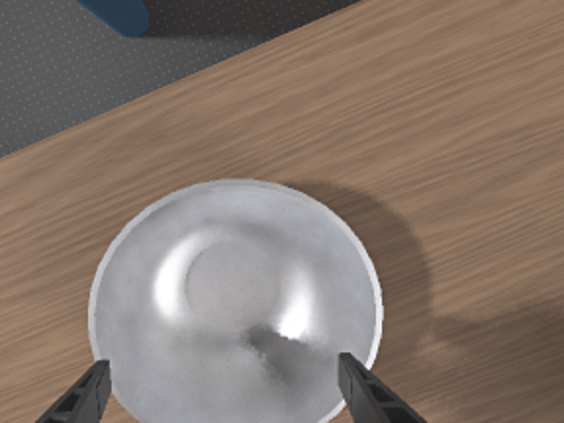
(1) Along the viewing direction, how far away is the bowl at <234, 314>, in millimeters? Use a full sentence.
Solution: The bowl at <234, 314> has a depth from the camera of 262 mm.
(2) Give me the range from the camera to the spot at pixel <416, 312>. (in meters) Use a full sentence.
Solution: The distance from the camera to the spot at pixel <416, 312> is 0.28 m.
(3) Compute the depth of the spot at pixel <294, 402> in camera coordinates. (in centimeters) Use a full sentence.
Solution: The spot at pixel <294, 402> is at a depth of 25 cm.
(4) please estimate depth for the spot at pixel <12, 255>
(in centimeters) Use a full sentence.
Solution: The spot at pixel <12, 255> has a depth from the camera of 24 cm.
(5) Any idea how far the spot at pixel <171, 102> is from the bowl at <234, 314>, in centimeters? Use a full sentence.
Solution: The distance separating the spot at pixel <171, 102> and the bowl at <234, 314> is roughly 12 cm.
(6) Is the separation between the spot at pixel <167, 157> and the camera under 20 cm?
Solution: no
